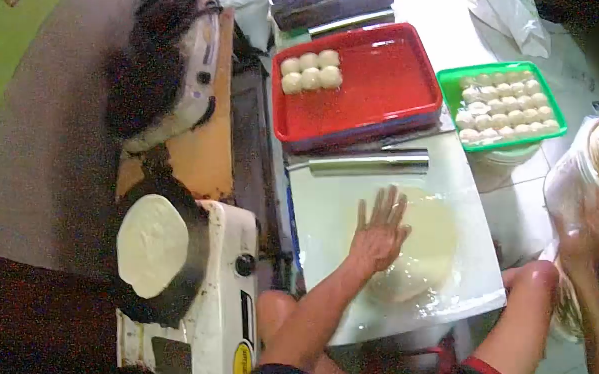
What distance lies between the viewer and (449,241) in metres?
0.541

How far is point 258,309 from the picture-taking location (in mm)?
620

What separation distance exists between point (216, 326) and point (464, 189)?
580 millimetres

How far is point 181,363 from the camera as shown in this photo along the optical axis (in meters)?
0.558

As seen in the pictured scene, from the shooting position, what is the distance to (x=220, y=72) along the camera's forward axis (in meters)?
0.922

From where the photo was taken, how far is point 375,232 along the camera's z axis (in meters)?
0.579

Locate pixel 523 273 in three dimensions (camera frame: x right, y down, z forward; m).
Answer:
(0.443, 0.171, 0.477)

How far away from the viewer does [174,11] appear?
3.174 feet

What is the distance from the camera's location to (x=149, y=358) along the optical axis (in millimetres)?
582

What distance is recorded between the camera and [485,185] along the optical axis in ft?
3.236

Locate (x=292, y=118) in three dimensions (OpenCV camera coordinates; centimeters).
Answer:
(-1.8, -16.1, 71.1)

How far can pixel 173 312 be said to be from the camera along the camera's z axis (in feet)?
1.970

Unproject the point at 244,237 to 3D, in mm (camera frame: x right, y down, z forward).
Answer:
(-122, 109, 661)
